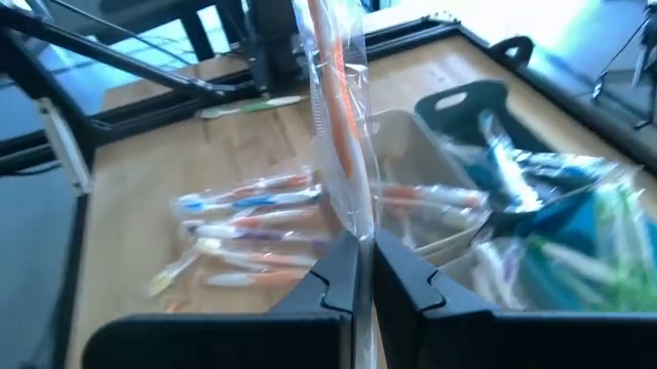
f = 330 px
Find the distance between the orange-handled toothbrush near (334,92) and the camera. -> 9.6 cm
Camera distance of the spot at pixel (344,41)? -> 9.8 cm
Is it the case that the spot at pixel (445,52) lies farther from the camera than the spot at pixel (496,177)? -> yep
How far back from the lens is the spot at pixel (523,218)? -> 32.7 cm
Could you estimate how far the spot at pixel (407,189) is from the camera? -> 38.1 cm
